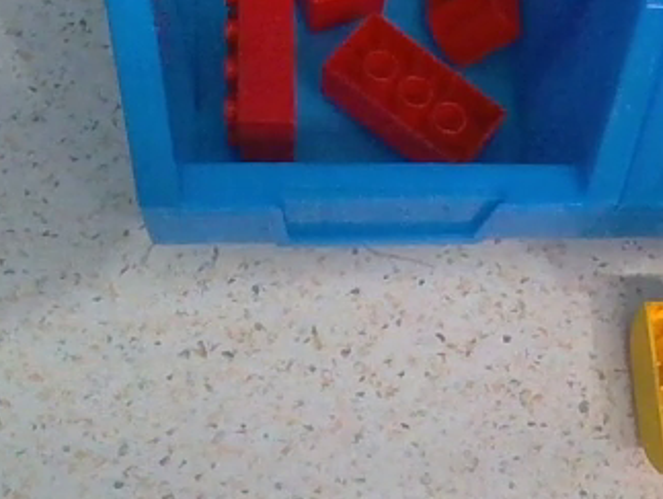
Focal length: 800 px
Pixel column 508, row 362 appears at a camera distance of 294 millimeters.
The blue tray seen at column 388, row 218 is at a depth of 266 millimeters.
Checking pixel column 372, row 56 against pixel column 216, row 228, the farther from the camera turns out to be pixel column 372, row 56.
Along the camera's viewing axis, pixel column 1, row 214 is 302 millimeters out.
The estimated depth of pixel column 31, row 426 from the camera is 277 millimeters.
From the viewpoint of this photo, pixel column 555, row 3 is 280 millimeters away.
